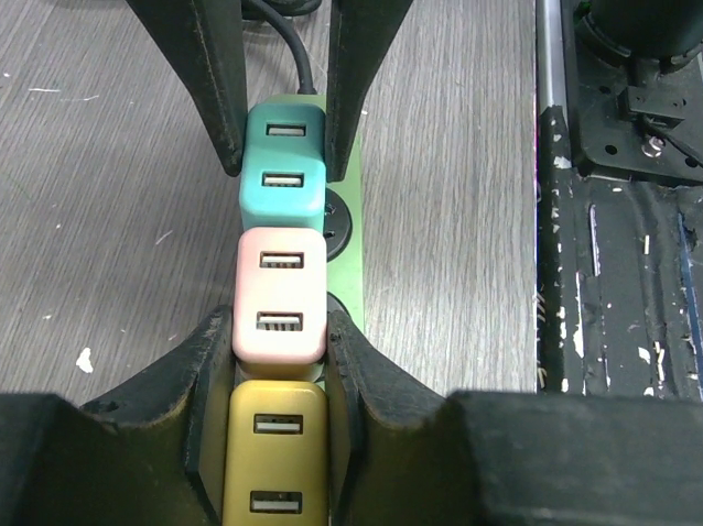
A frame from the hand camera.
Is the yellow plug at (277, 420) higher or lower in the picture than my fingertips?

Lower

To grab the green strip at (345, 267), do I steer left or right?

Right

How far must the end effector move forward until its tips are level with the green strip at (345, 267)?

~3.4 cm

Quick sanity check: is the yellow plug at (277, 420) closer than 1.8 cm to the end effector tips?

Nope

